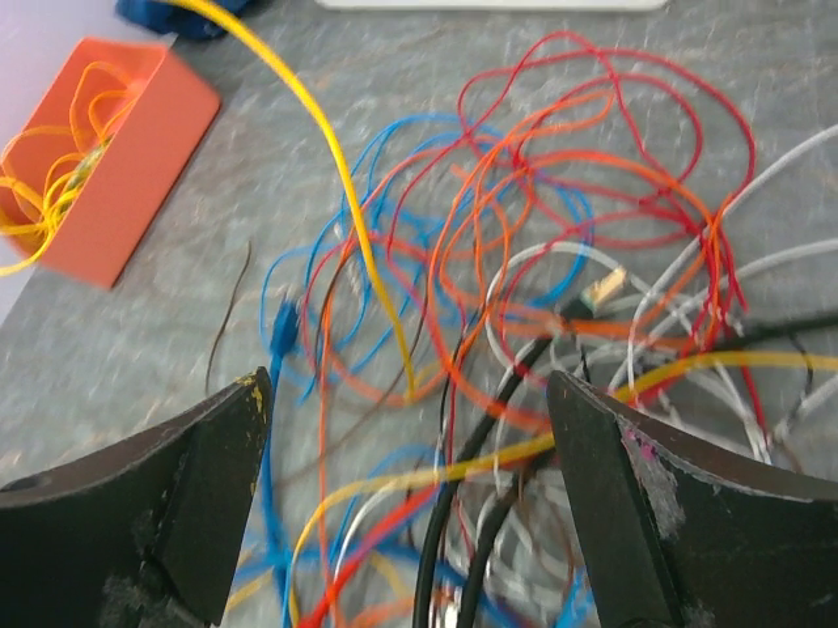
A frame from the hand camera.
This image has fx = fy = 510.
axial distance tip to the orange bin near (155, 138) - 0.296 m
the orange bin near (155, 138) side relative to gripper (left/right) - Left
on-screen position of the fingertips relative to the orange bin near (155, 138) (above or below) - Below
